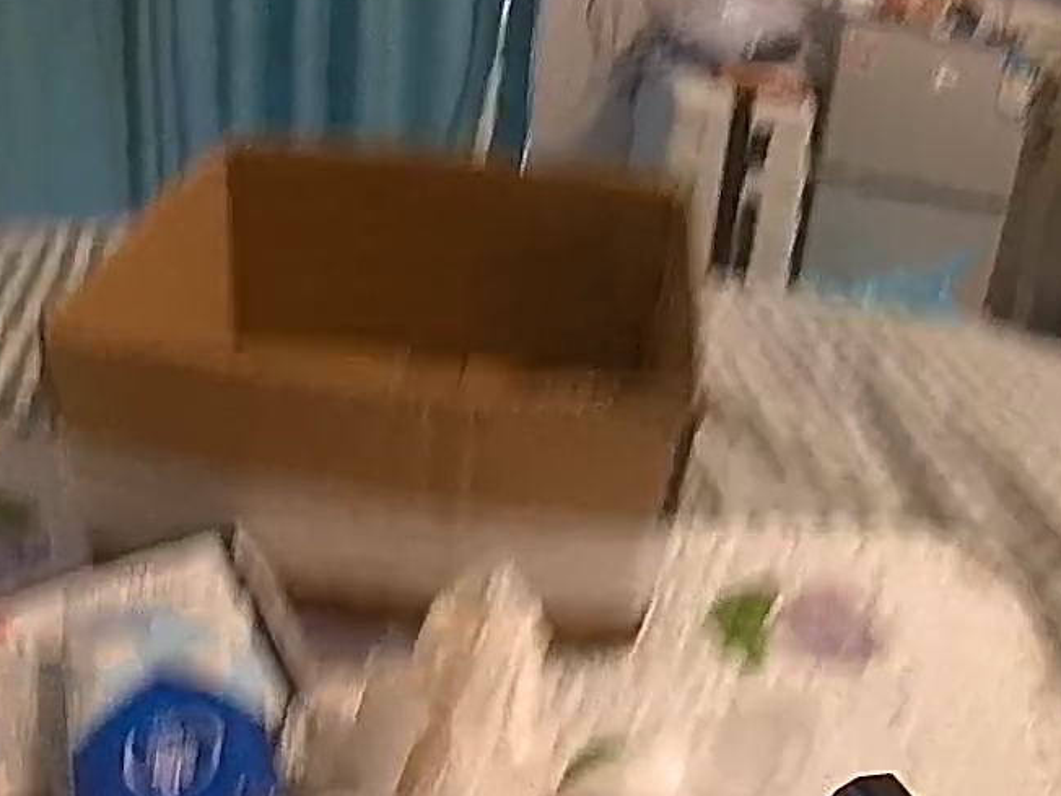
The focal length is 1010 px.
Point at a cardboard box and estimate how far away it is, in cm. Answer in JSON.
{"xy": [508, 297], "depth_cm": 45.8}
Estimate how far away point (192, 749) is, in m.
0.231
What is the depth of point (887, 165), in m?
1.522
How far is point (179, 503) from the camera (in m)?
0.329
